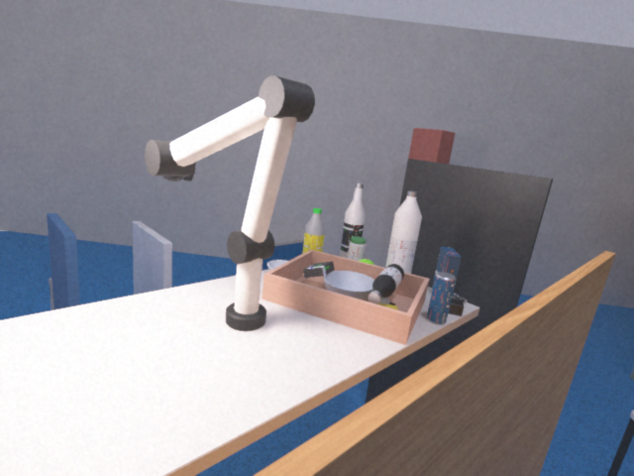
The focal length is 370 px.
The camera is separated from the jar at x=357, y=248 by 132.8 cm.
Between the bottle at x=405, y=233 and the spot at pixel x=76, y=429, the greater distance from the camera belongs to the bottle at x=405, y=233.
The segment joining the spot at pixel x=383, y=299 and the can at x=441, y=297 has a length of 15.7 cm.
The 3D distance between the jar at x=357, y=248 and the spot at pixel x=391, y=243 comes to 13.8 cm.
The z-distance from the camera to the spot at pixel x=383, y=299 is 104.1 cm.
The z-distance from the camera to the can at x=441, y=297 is 97.0 cm.
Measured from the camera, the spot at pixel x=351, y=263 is 119.9 cm away.
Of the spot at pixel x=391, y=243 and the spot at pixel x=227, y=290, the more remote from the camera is the spot at pixel x=391, y=243.
